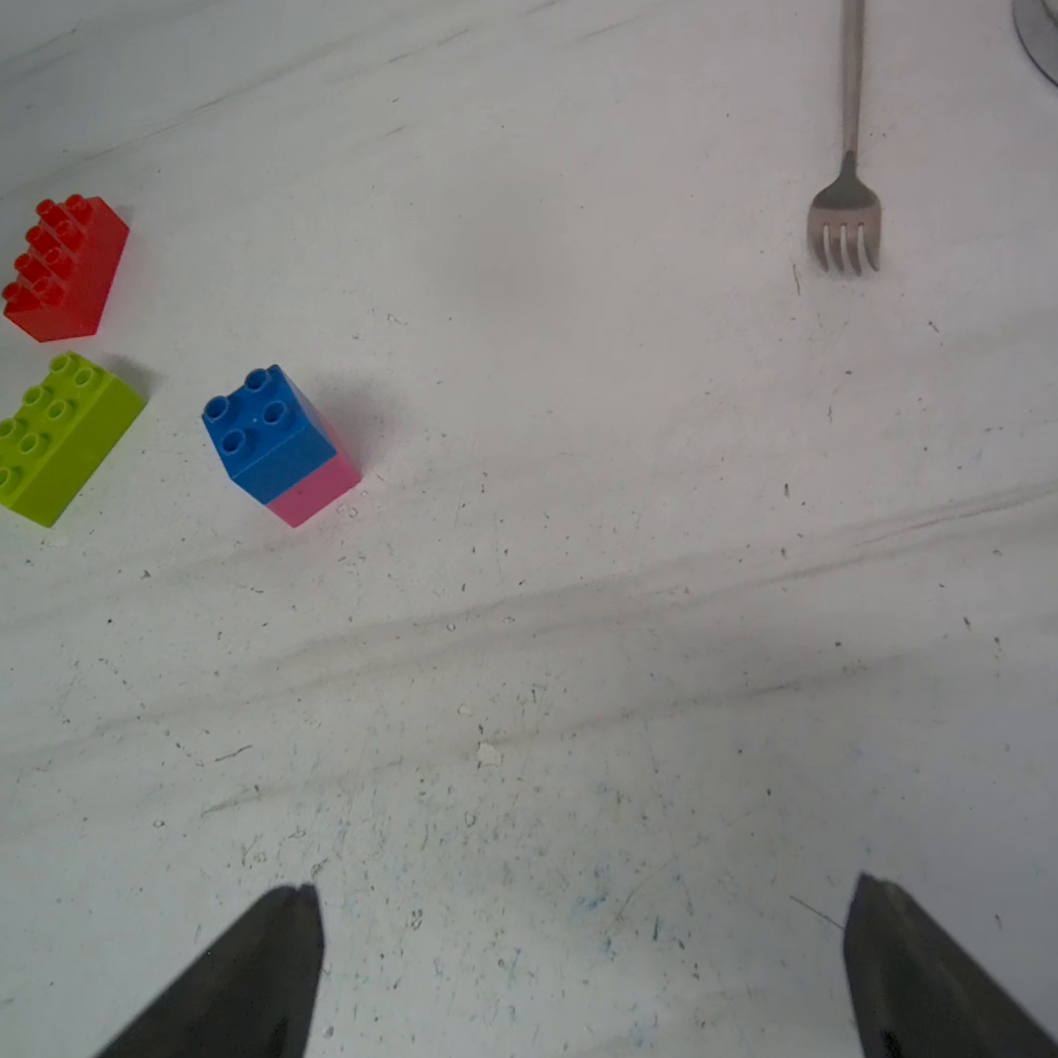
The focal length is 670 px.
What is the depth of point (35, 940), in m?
0.217
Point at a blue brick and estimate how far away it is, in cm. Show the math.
Position in the image: (263, 424)
Edge pixels: (223, 463), (309, 403)
Apparent size = sqrt((309 - 223)^2 + (463 - 403)^2) = 105 px
Physical size ≈ 3.5 cm
Distance = focal length * physical size / apparent size = 670 * 3.5 / 105 = 22.3 cm
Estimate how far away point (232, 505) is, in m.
0.268
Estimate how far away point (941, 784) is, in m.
0.191
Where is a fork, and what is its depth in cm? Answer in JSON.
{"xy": [845, 213], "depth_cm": 26.5}
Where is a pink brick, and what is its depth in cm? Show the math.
Position in the image: (336, 474)
Edge pixels: (280, 518), (352, 464)
Apparent size = sqrt((352 - 280)^2 + (518 - 464)^2) = 90 px
Physical size ≈ 3.3 cm
Distance = focal length * physical size / apparent size = 670 * 3.3 / 90 = 24.6 cm
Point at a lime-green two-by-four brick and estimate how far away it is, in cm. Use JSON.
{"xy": [52, 445], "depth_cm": 27.1}
